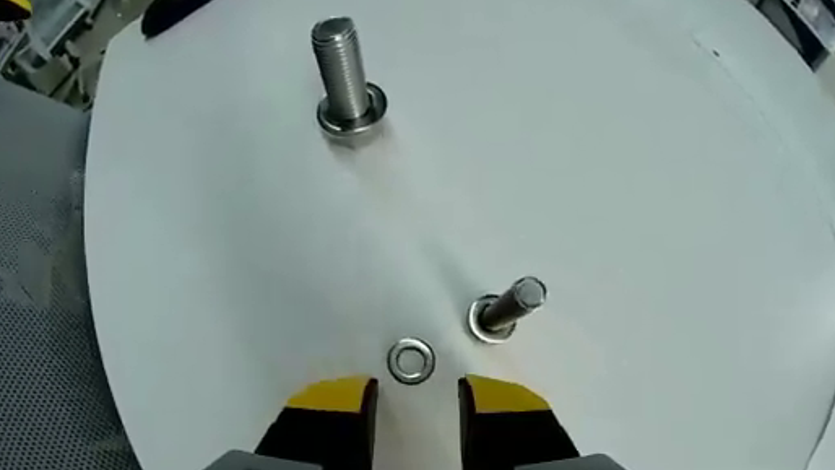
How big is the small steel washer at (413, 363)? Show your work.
Real size ≈ 1.9 cm
Edge pixels: (395, 345), (428, 378)
Size in pixels = √((428 - 395)² + (378 - 345)²) = 47 px
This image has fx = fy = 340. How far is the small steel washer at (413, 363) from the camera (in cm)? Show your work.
Distance = focal length × real size / size in pixels = 340 × 1.9 / 47 = 13.7 cm
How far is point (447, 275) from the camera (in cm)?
14.7
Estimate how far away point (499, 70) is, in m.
0.195
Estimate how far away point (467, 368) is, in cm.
13.1
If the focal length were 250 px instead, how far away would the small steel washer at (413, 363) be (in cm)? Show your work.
Distance = focal length × real size / size in pixels = 250 × 1.9 / 47 = 10.1 cm
